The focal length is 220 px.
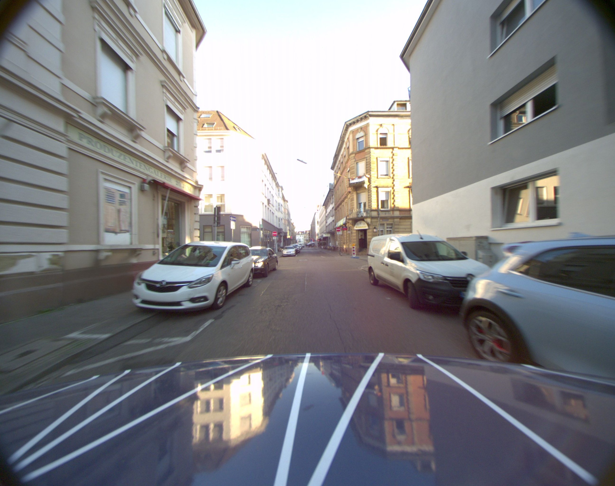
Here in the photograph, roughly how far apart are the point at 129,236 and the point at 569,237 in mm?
12109

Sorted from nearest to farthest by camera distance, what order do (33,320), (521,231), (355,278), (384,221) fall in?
(33,320), (521,231), (355,278), (384,221)

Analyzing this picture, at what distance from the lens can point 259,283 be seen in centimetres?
925

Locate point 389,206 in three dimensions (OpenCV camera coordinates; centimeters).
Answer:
(944, -455, 2537)

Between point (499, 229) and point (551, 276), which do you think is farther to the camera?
point (499, 229)

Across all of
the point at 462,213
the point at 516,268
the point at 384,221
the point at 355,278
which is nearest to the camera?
the point at 516,268

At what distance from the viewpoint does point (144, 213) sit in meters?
7.96

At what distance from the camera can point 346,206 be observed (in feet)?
105

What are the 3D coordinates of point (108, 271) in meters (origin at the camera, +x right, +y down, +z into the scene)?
(-5.58, 0.73, 6.02)

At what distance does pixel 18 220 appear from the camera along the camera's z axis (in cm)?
432

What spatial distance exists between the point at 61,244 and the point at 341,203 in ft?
109

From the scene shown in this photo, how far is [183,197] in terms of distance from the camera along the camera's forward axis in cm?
1013

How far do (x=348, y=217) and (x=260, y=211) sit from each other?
39.0ft

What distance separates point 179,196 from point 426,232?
1188cm

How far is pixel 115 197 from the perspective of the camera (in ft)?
22.4

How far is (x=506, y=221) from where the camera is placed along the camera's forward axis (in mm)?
6664

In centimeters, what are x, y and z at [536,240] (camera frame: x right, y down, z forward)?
(578, -14, 548)

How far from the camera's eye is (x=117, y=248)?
689cm

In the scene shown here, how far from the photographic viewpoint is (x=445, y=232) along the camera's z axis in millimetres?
9003

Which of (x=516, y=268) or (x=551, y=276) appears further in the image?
(x=516, y=268)

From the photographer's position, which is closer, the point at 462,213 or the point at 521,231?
the point at 521,231

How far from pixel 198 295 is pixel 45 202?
13.2ft

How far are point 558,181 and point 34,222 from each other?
1158 cm
